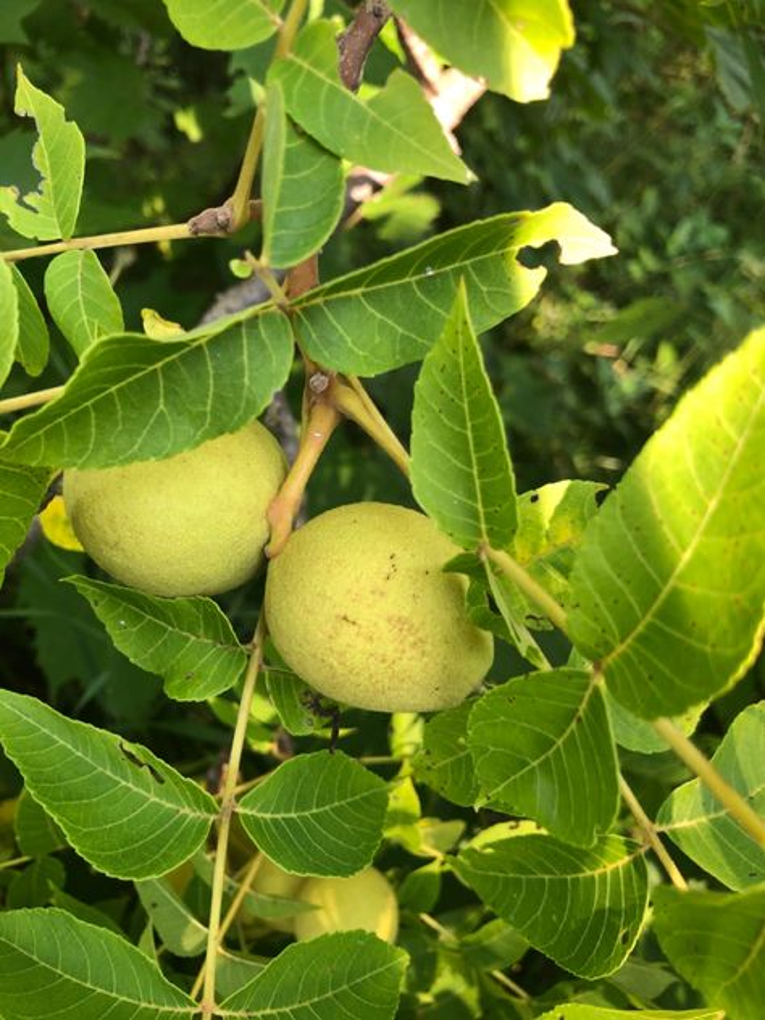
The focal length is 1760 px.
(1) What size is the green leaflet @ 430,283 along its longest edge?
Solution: 72 mm
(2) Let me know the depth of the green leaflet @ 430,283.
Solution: 409 mm
